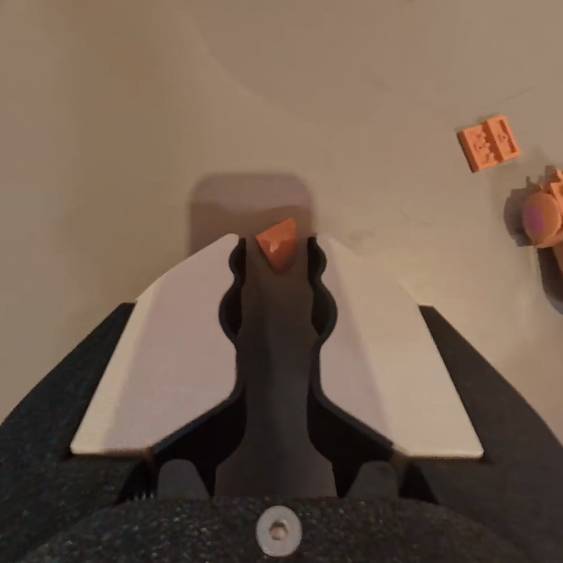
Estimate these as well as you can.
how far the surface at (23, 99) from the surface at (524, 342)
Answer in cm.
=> The distance is about 22.1cm.
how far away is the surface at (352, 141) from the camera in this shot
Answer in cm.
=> The surface at (352, 141) sits about 14.6cm away.
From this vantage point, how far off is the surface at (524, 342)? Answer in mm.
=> It's 141mm away.
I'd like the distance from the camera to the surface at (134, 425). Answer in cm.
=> It's about 6.7cm away.
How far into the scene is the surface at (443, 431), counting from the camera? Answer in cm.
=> It's about 6.8cm away.
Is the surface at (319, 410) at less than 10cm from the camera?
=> Yes
